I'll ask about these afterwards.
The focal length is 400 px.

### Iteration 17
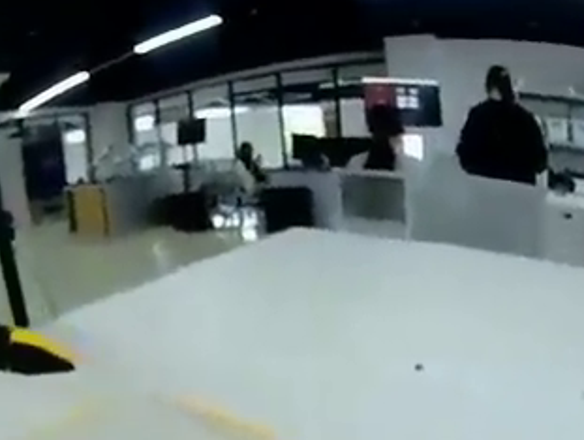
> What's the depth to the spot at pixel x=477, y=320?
0.532 m
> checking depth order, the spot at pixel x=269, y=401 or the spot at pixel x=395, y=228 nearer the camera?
The spot at pixel x=269, y=401

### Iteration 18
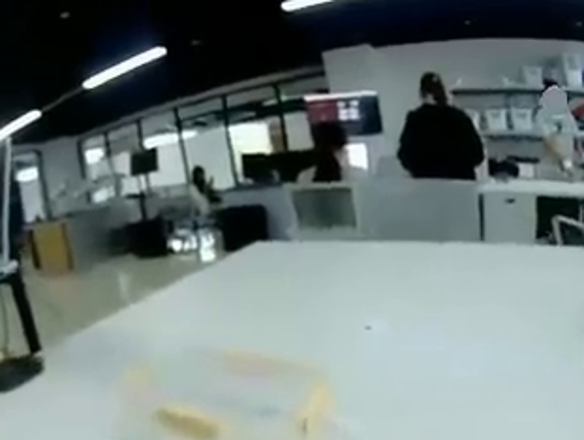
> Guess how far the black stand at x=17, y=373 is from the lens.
0.450 m
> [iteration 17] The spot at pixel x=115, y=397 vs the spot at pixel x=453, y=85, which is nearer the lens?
The spot at pixel x=115, y=397
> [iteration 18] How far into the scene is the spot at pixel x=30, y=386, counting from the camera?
0.444 m
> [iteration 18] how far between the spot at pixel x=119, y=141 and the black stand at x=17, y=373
5.301 m
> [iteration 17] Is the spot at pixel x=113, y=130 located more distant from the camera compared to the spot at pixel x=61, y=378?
Yep
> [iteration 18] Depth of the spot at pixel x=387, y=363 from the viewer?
0.480 m
